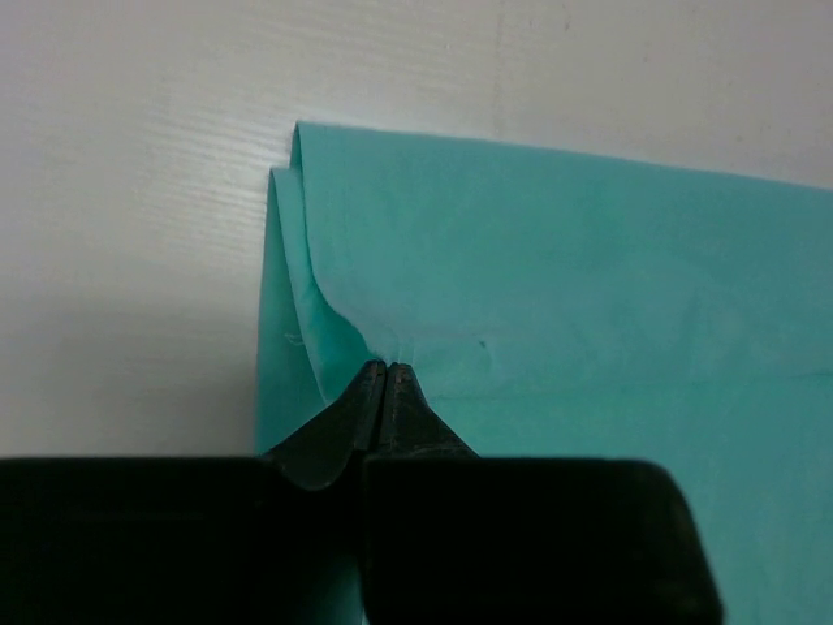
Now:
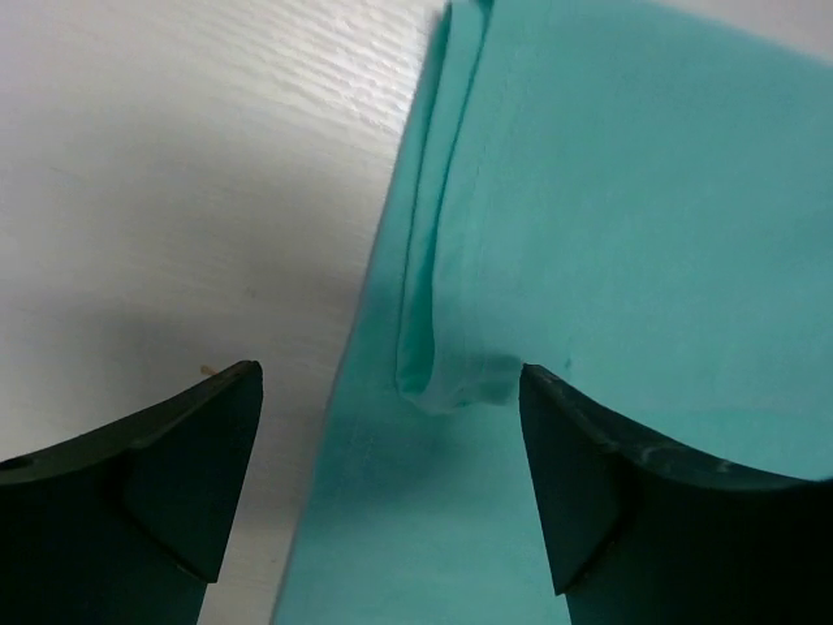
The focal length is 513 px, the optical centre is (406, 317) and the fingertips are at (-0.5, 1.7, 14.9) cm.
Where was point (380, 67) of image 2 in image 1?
[239, 215]
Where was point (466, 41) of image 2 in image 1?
[291, 194]
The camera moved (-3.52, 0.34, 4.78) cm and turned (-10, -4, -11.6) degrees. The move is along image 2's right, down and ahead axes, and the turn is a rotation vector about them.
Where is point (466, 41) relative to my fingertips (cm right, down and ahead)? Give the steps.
Match in image 1: (291, 194)
Lens distortion: small
Without the rotation = (291, 194) rotated by (10, 4, 11.6) degrees = (360, 78)
Disparity in x = 360 − 466 = -106 px
Pixels from centre = 360 − 406 = -46 px
Depth = (focal length × move right − pixels from centre × move ahead) / disparity = (513 × (-3.52) − (-46) × 4.78) / (-106) = (-1805.76 − (-219.88)) / (-106) = -1585.88 / (-106) = 15.0 cm
Right of the camera = (x − centre x) × depth / focal length = (466 − 406) × 15.0 / 513 = 1.8 cm
Down from the camera = (y − centre y) × depth / focal length = (41 − 317) × 15.0 / 513 = -8.1 cm
From the fingertips = (right, down, depth) − fingertips = (1.8, -8.1, 15.0) − (-0.5, 1.7, 14.9) = (2.3, -9.8, 0.1) cm
Between the fingers? no
